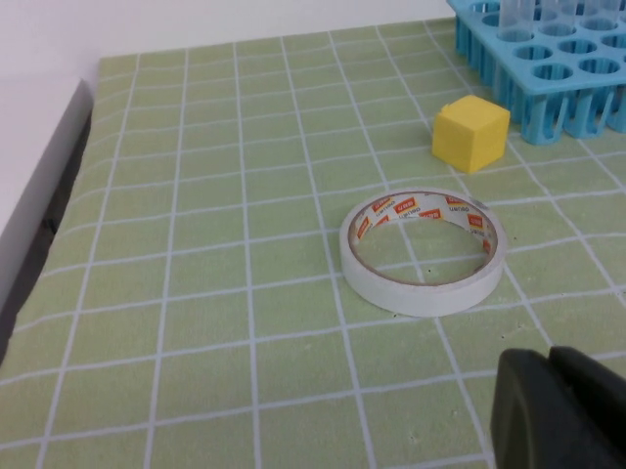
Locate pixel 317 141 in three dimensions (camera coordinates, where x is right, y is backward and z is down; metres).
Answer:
(0.002, -0.462, -0.077)

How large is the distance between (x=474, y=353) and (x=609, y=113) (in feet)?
0.794

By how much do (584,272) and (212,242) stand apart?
0.218 meters

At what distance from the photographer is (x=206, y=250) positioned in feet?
1.213

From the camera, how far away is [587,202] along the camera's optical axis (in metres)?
0.377

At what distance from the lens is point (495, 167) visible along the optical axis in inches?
16.33

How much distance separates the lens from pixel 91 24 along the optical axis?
1.950ft

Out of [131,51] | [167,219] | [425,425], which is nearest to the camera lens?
[425,425]

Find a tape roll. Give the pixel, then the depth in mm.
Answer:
[423, 252], 353 mm

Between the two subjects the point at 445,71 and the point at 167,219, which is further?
the point at 445,71

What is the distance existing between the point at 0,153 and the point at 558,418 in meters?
0.503

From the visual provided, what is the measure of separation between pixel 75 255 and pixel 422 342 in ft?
0.722

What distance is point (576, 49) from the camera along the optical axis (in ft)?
1.467

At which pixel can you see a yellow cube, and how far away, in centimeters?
(471, 132), 39.0 centimeters

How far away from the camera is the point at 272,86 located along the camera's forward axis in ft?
1.776

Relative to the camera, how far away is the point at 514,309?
31.3 cm

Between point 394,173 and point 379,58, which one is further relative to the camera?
point 379,58

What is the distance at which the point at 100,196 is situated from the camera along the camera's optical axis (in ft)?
1.388

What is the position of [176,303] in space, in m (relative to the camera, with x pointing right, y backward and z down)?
(-0.078, -0.335, 0.035)
